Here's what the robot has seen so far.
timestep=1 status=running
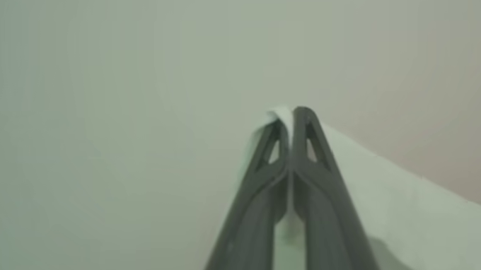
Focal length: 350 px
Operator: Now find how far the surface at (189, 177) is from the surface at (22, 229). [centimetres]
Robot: 11.1 centimetres
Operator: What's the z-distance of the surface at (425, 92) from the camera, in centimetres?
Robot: 29.2 centimetres
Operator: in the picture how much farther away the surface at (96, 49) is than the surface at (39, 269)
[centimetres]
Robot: 5.1 centimetres
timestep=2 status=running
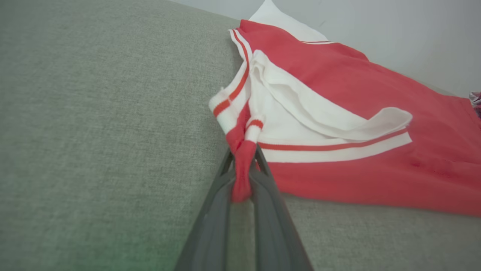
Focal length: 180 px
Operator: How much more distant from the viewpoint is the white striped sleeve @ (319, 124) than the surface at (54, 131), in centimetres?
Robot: 4.6 centimetres
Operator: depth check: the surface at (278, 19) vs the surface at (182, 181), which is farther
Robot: The surface at (278, 19)
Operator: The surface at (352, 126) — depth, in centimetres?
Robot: 15.4 centimetres
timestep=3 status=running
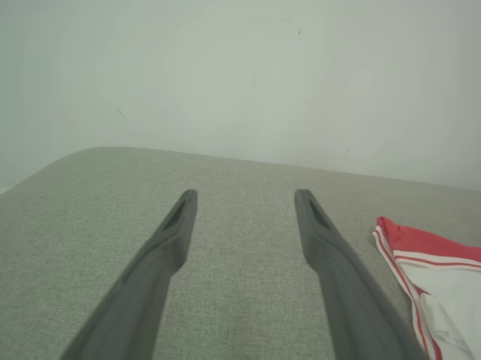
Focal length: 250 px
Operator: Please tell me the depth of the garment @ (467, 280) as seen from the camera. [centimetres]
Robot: 23.7 centimetres
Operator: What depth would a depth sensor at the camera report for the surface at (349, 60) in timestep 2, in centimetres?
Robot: 24.4 centimetres
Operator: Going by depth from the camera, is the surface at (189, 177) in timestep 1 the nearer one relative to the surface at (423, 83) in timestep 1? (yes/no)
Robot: Yes
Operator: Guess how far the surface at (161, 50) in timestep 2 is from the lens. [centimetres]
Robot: 16.1 centimetres
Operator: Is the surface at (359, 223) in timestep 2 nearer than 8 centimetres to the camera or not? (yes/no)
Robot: No
